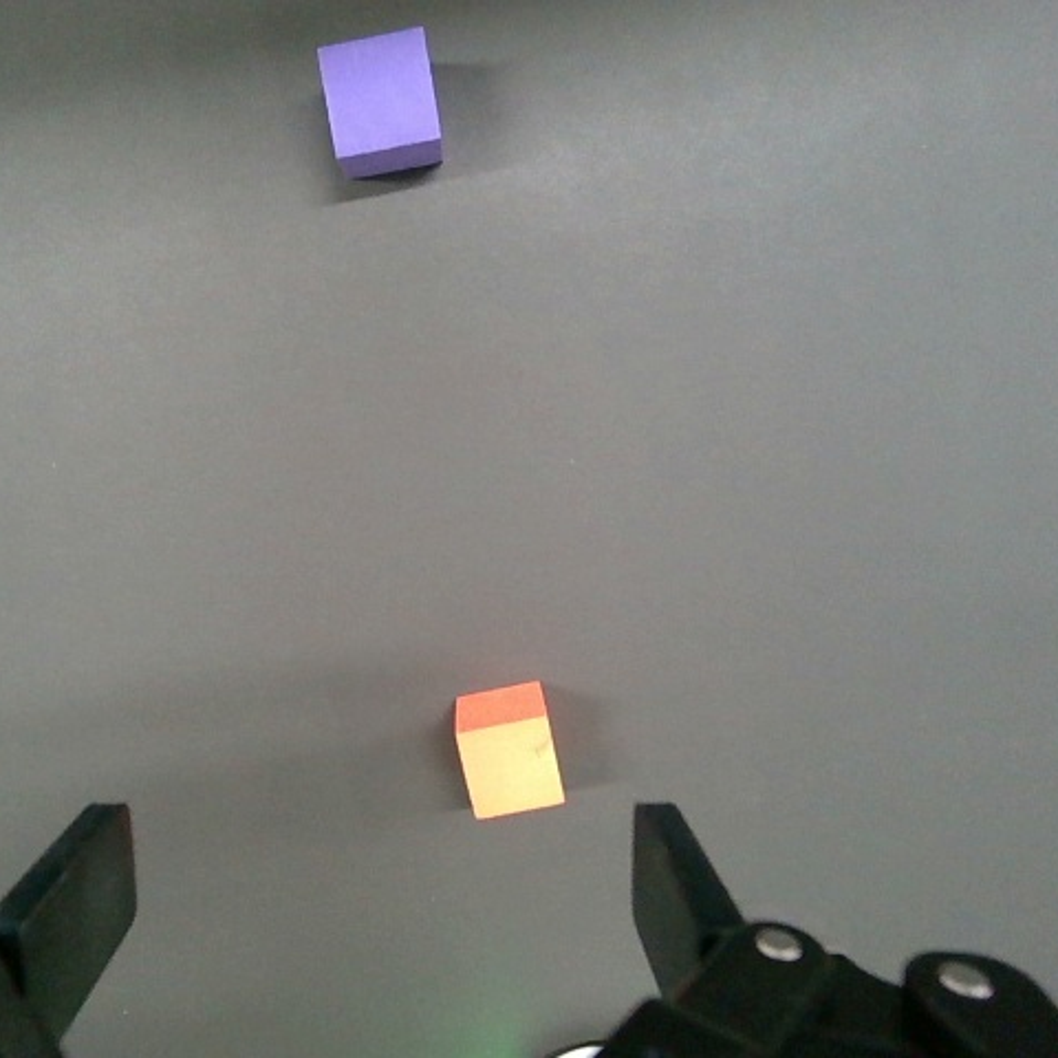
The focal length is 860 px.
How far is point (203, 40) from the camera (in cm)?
52.9
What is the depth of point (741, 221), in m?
0.537
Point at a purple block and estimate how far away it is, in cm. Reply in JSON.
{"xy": [380, 100], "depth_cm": 48.0}
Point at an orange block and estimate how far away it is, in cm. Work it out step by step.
Pixel: (508, 752)
Endpoints: (494, 688), (519, 811)
Size in the image = sqrt((519 - 494)**2 + (811 - 688)**2) = 126 px
Real size ~ 8.4 cm
Distance from the camera = focal length * real size / size in the image = 860 * 8.4 / 126 = 57.3 cm
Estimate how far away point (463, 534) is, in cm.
58.6
